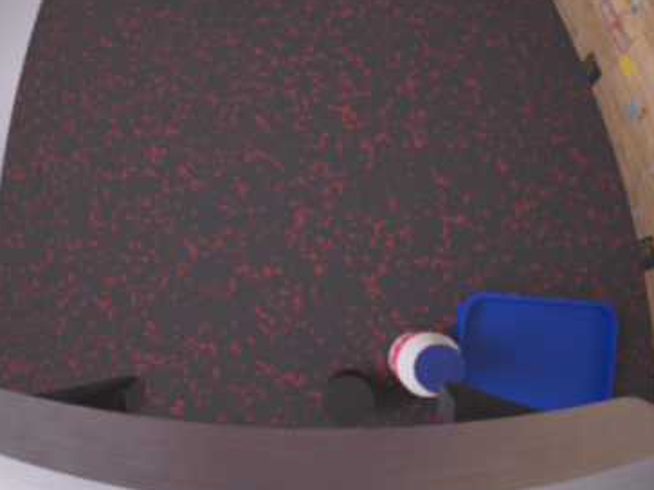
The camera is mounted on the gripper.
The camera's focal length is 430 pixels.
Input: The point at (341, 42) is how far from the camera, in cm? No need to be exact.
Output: Roughly 42 cm
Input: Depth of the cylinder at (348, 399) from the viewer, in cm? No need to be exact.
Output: Roughly 29 cm
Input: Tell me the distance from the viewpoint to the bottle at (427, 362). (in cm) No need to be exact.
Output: Roughly 24 cm
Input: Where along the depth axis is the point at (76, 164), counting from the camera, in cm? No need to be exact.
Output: Roughly 41 cm
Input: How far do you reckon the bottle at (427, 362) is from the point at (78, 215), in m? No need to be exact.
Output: Roughly 0.37 m
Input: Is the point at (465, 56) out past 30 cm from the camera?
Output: Yes
